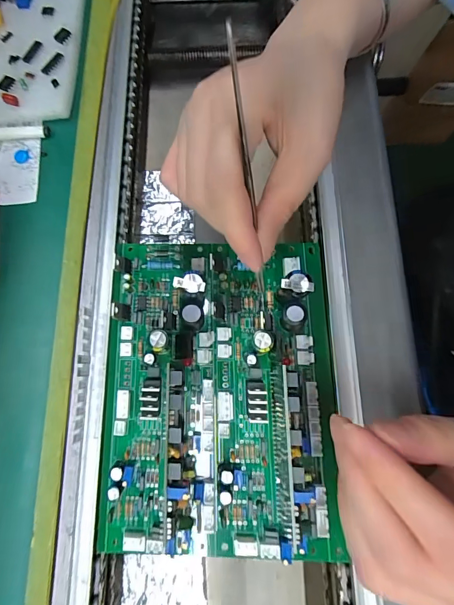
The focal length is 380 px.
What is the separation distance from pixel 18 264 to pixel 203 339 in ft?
0.43

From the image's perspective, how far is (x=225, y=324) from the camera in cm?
24.0

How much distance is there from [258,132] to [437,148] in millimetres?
1052

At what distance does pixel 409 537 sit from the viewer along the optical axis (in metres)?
0.14

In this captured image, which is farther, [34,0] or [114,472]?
[34,0]

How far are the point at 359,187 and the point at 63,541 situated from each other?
284mm

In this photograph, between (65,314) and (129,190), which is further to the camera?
(129,190)

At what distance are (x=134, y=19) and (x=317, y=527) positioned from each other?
0.38 m

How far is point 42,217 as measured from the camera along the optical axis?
0.24 m

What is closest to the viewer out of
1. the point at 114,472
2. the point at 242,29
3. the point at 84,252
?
the point at 114,472

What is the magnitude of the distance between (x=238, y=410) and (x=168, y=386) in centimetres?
4.4

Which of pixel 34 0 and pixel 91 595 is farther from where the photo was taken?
pixel 34 0

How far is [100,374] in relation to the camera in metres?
0.23

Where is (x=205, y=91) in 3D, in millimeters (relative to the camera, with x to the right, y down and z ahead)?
(-10, -89, 150)

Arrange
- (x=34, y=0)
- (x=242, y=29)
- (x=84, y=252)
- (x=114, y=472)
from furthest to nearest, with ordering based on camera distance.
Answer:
1. (x=242, y=29)
2. (x=34, y=0)
3. (x=84, y=252)
4. (x=114, y=472)

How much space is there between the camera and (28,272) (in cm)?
23.1

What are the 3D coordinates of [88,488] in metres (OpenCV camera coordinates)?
(-0.079, 0.102, 0.213)

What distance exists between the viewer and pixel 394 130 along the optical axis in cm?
102.4

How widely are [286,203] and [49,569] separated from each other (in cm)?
21.9

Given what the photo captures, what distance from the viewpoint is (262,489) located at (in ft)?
0.74

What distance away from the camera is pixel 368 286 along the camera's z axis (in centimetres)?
25.4

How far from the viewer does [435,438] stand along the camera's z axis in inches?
6.13

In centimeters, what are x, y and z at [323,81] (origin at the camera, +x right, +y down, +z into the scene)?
(4.1, -9.9, 16.6)
